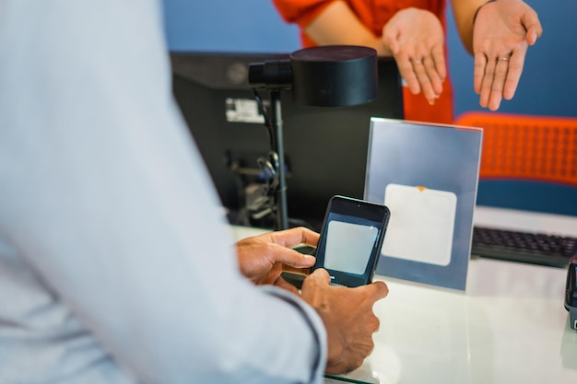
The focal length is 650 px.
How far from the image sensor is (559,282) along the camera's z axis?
1.18 meters

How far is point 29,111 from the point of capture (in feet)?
1.77

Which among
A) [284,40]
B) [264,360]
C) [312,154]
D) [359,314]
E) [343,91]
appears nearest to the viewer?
[264,360]

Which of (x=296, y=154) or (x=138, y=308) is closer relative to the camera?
(x=138, y=308)

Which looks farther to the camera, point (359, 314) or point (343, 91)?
point (343, 91)

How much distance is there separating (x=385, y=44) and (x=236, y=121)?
0.35 m

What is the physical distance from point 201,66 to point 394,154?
0.45m

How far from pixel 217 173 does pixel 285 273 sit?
46 centimetres

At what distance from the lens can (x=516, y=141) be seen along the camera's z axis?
173 centimetres

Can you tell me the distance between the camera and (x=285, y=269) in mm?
1054

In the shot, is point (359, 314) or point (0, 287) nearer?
point (0, 287)

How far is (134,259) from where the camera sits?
0.57 metres

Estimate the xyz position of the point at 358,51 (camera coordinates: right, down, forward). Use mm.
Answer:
(120, -243, 1119)

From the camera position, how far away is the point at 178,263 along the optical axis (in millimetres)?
575

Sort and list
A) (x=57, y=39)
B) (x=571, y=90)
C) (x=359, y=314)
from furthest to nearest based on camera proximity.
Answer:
(x=571, y=90) > (x=359, y=314) > (x=57, y=39)

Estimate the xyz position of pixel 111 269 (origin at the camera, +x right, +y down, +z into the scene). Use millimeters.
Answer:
(-155, 68, 570)

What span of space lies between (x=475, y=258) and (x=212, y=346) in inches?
31.9

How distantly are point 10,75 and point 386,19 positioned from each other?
1339mm

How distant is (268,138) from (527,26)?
0.54m

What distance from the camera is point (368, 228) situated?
1.02 m

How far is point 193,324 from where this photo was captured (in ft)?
1.93

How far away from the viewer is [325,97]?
3.56 feet

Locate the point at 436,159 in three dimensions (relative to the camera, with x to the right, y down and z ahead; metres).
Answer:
(0.26, -0.06, 1.14)
